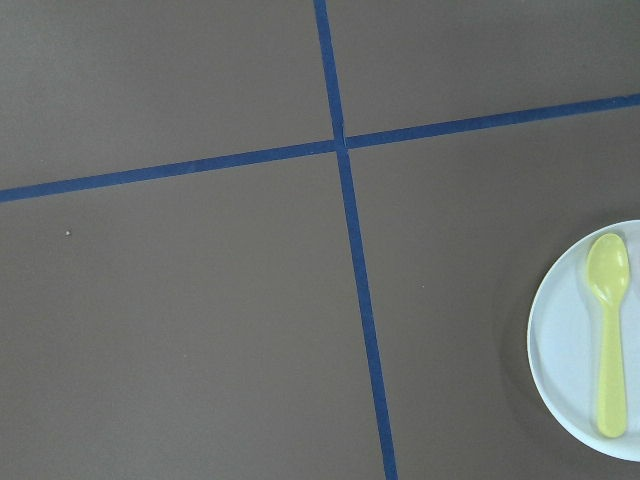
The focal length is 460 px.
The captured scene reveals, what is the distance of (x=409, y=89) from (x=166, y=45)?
0.707ft

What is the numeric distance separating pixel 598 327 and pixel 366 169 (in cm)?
23.4

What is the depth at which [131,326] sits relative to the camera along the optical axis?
0.41 metres

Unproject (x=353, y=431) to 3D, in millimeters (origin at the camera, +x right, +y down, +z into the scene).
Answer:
(29, 164, 401)

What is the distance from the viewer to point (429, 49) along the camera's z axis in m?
0.40

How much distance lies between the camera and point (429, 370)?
1.313ft

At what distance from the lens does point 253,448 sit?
0.40 meters

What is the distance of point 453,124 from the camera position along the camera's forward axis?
0.40m

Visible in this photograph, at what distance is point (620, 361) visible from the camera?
0.38 m

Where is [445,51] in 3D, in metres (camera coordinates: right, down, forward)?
(0.108, -0.165, 0.401)

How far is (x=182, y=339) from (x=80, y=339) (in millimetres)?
90

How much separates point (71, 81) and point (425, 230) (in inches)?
13.26

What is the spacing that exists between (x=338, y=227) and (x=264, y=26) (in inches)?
7.35

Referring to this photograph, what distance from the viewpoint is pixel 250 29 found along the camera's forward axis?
15.93 inches

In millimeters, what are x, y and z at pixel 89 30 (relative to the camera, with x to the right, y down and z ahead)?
(-203, -187, 408)

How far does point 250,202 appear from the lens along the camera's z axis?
0.40m

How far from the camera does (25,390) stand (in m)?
0.41

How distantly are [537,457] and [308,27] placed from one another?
421 millimetres
